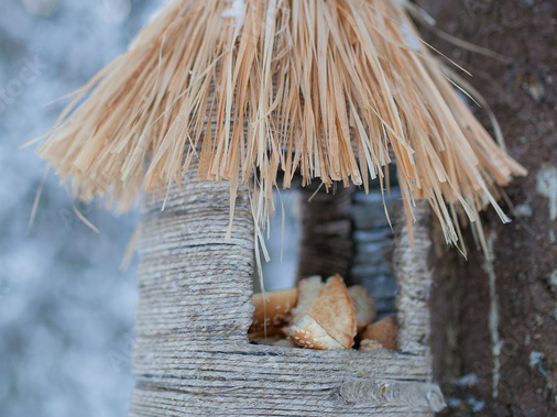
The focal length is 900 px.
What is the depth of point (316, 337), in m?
0.460
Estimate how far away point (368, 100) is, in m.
0.444
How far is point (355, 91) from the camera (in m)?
0.454
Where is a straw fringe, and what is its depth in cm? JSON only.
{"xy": [279, 70], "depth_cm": 46.0}
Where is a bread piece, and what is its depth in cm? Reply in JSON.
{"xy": [335, 311], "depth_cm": 47.3}
